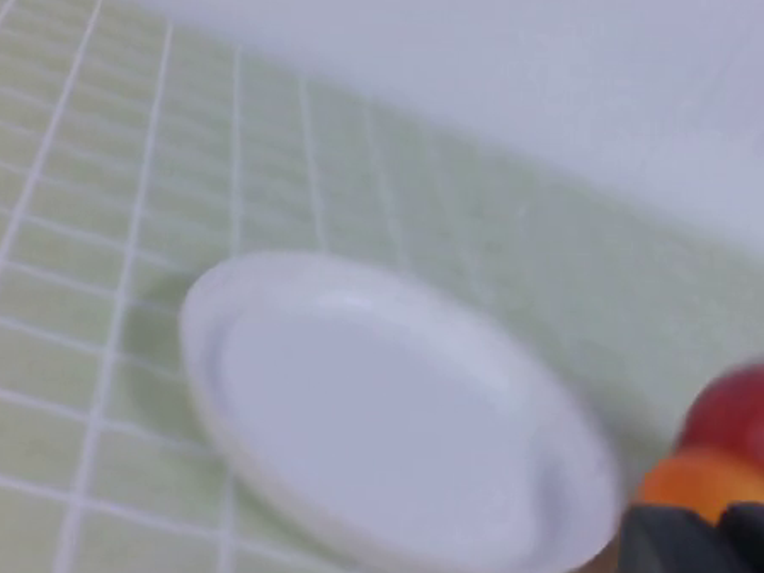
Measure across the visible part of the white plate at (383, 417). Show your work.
Physical span ~ 17.9 cm
Edge pixels: (183, 315), (607, 538)
Span in pixels = sqrt((607 - 183)**2 + (538 - 315)**2) = 479 px
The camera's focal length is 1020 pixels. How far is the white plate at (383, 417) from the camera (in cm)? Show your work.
Distance = focal length * physical span / span in pixels = 1020 * 17.9 / 479 = 38.1 cm
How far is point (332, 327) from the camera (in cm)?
45.4
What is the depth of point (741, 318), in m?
0.696
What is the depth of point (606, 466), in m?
0.432
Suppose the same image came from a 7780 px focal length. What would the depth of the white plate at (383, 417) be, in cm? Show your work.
Distance = focal length * physical span / span in pixels = 7780 * 17.9 / 479 = 290.7 cm
